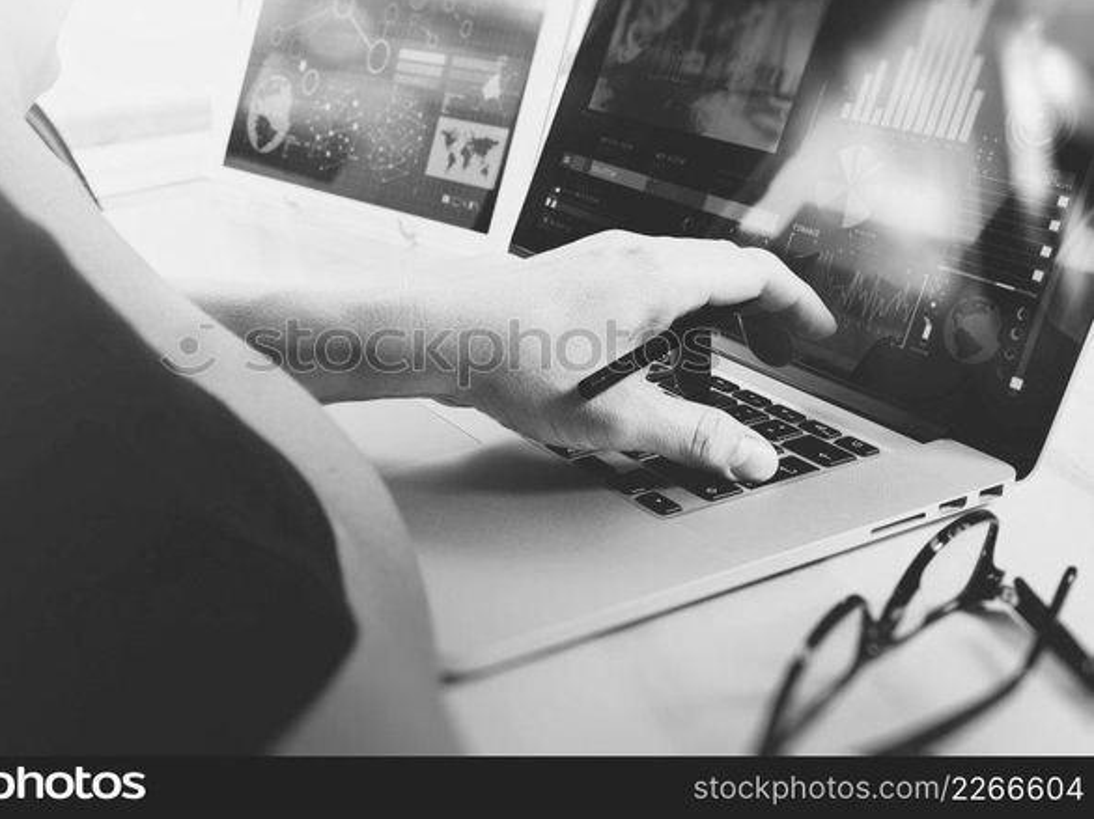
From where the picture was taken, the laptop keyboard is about 60.4 cm away.
